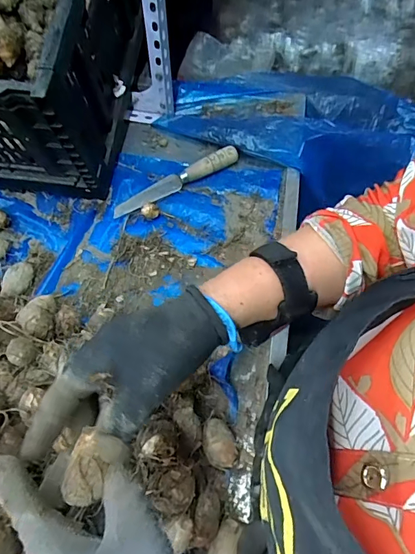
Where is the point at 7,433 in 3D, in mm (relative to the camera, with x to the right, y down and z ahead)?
(-185, 145, 381)

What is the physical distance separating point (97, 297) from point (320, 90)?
0.535m

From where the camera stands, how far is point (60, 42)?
425 millimetres

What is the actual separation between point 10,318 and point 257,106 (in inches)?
20.15

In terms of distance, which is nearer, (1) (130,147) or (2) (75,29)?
(2) (75,29)

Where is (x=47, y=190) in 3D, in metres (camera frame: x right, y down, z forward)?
(-0.244, -0.131, 0.627)

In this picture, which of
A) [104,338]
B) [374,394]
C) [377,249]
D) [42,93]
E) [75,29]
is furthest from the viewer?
[75,29]

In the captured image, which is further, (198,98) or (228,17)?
(228,17)

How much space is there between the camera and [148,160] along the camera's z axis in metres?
0.659

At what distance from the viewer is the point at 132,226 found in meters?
0.601

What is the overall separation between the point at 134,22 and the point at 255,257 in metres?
0.562

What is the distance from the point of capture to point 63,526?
0.244 meters

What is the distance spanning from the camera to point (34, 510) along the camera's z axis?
242 mm

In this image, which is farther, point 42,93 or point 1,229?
point 1,229

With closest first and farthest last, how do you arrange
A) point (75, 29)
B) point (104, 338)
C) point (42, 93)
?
point (104, 338) < point (42, 93) < point (75, 29)

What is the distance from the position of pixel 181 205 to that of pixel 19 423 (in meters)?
0.358

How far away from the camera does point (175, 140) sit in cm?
68.2

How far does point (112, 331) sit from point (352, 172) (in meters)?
0.541

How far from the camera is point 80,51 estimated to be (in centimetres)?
50.1

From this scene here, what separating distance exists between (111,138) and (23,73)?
154 millimetres

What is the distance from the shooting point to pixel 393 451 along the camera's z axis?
7.34 inches

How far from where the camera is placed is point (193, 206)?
615 millimetres

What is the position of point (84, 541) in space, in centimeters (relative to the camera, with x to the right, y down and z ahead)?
(-7.2, 15.5, 24.2)
